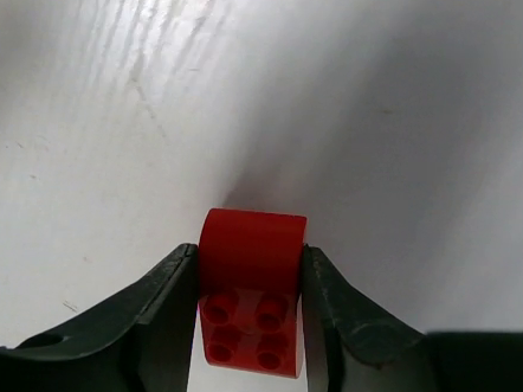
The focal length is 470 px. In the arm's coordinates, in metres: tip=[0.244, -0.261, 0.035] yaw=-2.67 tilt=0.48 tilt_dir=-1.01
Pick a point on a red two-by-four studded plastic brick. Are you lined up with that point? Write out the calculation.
Red two-by-four studded plastic brick: pixel (250, 250)
Spot straight below the gripper: (250, 256)
Error right in the picture: about 0.001 m
Error up in the picture: about 0.006 m
Picture right, in the arm's axes = (cos(yaw), sin(yaw)) = (cos(-2.67), sin(-2.67)) = (-0.891, -0.454)
Picture up, in the arm's axes = (-sin(yaw), cos(yaw)) = (0.454, -0.891)
Move = error right * picture right + error up * picture up = 0.001 * (-0.891, -0.454) + 0.006 * (0.454, -0.891) = (0.002, -0.006) m
Target = tip + move = (0.244, -0.261) + (0.002, -0.006) = (0.246, -0.267) m
Length of the move = sqrt(0.002^2 + (-0.006)^2) = 0.006 m
Lined up (within 0.02 m)? 0.006 < 0.02, so yes
